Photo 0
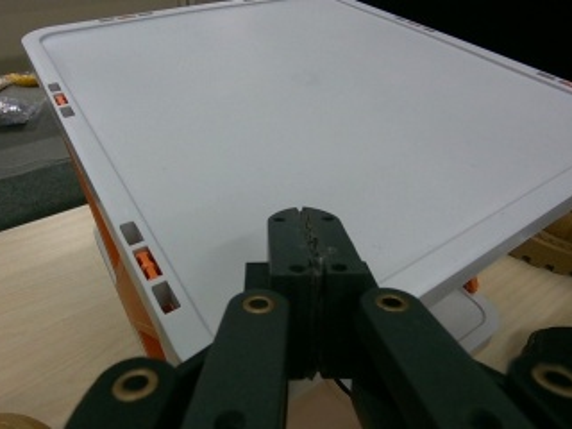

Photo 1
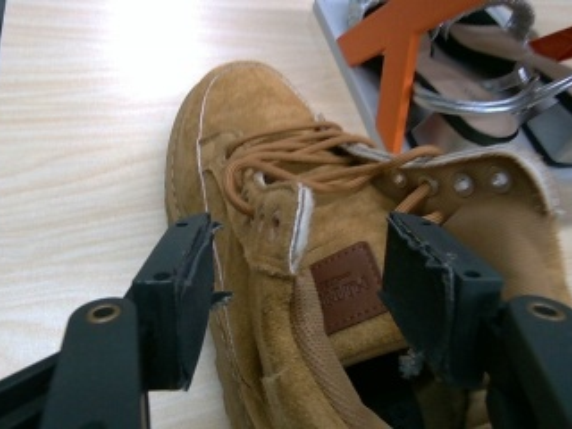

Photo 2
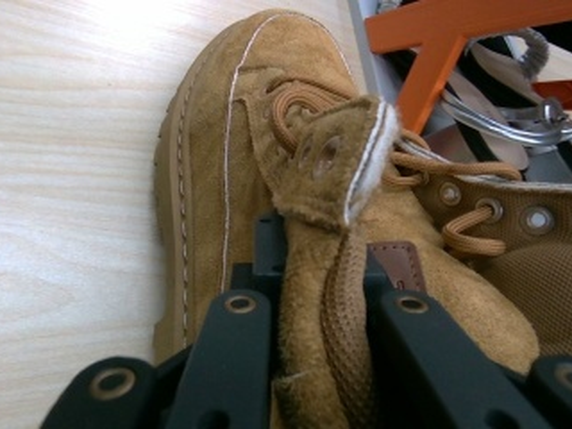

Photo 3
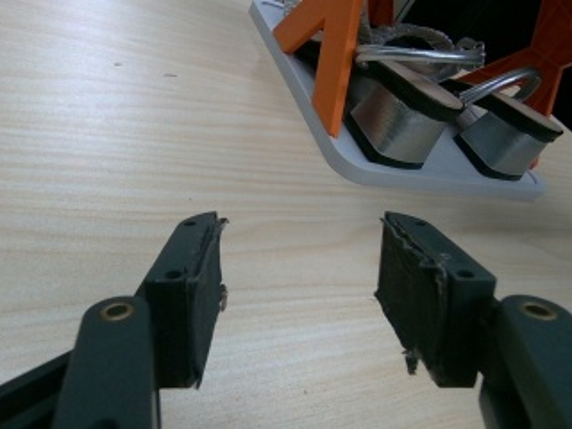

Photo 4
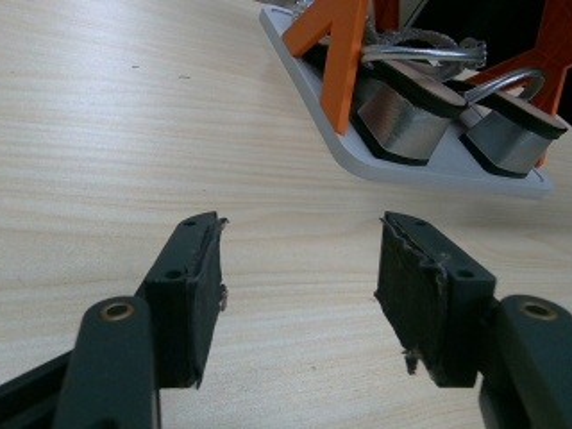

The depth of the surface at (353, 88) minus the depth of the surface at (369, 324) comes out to 114 millimetres.
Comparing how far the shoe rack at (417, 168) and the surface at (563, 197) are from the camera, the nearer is the shoe rack at (417, 168).
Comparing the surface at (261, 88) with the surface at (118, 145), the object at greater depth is the surface at (261, 88).
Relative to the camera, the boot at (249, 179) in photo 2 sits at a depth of 143 millimetres.
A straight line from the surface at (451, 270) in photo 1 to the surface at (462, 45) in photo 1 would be 393 millimetres long.
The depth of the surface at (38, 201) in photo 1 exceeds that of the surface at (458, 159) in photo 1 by 96 millimetres.
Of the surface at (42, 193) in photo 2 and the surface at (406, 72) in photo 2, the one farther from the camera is the surface at (406, 72) in photo 2.
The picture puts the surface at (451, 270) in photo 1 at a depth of 75 millimetres.
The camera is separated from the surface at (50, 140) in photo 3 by 179 millimetres.
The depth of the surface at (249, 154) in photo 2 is 149 millimetres.
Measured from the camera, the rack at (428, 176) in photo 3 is 286 millimetres away.
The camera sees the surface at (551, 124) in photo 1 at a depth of 339 millimetres.
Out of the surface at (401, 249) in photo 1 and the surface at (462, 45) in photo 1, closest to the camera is the surface at (401, 249) in photo 1.
